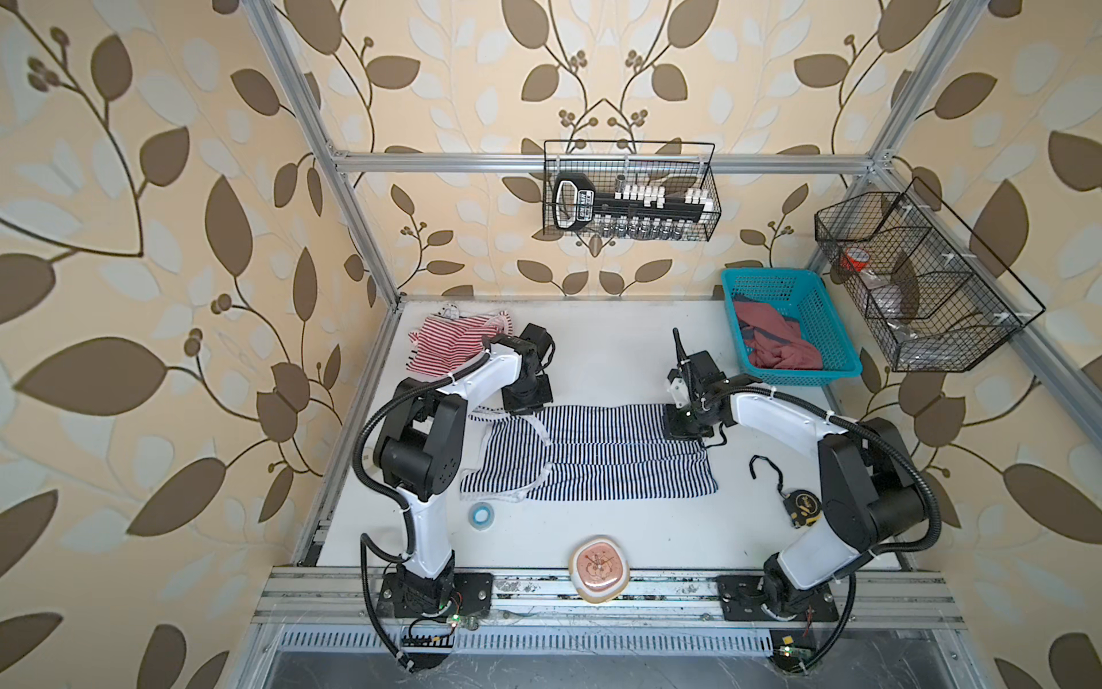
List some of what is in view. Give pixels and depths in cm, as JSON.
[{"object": "pink round dish", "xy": [600, 569], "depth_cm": 76.0}, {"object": "pink red garment", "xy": [766, 351], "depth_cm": 105.8}, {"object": "teal plastic laundry basket", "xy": [788, 320], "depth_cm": 116.4}, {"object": "aluminium base rail", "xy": [918, 599], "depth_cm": 76.8}]
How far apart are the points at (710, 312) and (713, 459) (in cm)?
44.9
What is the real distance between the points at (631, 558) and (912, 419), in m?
0.63
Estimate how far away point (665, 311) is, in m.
1.20
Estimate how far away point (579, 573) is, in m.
0.75
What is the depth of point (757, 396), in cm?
62.5
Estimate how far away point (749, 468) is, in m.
0.91
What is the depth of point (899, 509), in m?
0.47
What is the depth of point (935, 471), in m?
0.80
